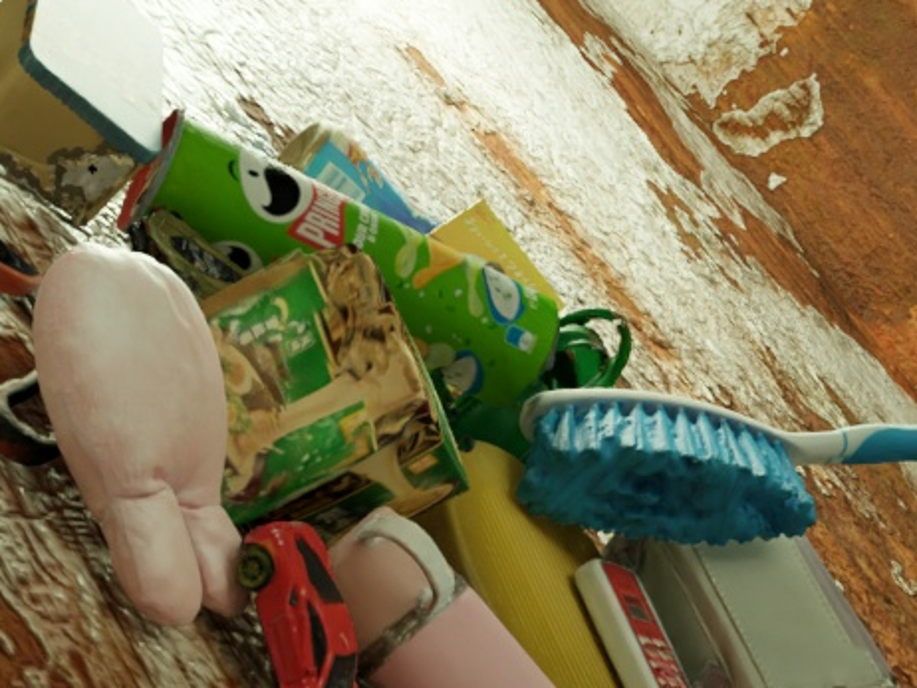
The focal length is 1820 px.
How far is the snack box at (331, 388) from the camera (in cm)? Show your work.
Opposite edges: (331, 247), (331, 529)
Physical size across the line of sight ≈ 13.1 cm
Size in pixels = 529 - 247 = 282 px
Depth = focal length × physical size / size in pixels = 1820 × 13.1 / 282 = 84.5 cm
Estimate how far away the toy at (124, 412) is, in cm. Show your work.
Opposite edges: (104, 246), (180, 625)
Physical size across the line of sight ≈ 15.7 cm
Size in pixels = √((180 - 104)² + (625 - 246)²) = 387 px
Depth = focal length × physical size / size in pixels = 1820 × 15.7 / 387 = 73.8 cm
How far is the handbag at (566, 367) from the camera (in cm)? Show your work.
Opposite edges: (462, 447), (626, 319)
Physical size across the line of sight ≈ 12.4 cm
Size in pixels = √((626 - 462)² + (447 - 319)²) = 208 px
Depth = focal length × physical size / size in pixels = 1820 × 12.4 / 208 = 108.5 cm
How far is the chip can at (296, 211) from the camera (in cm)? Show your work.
Opposite edges: (148, 166), (547, 367)
Physical size across the line of sight ≈ 23.6 cm
Size in pixels = √((547 - 148)² + (367 - 166)²) = 447 px
Depth = focal length × physical size / size in pixels = 1820 × 23.6 / 447 = 96.1 cm
